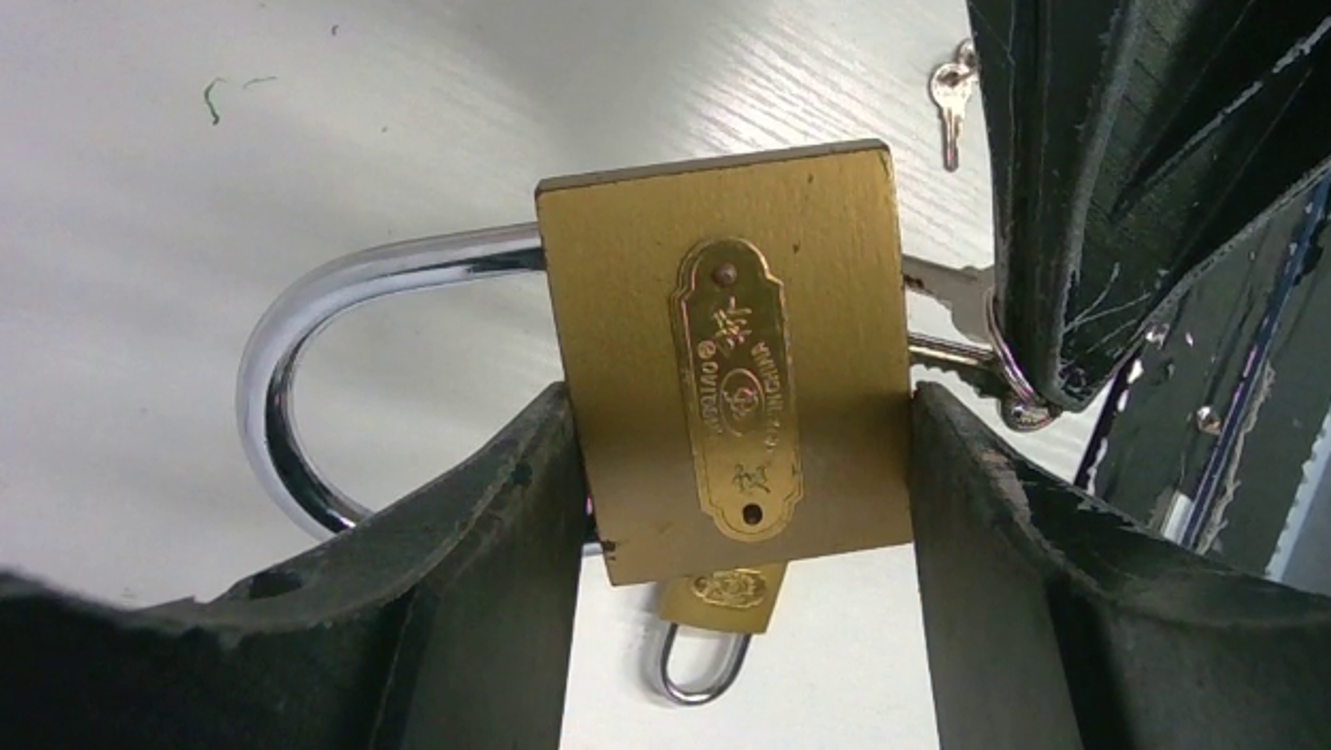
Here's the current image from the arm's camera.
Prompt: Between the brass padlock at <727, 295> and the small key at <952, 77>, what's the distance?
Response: 196 mm

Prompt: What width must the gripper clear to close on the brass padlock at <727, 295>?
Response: 50 mm

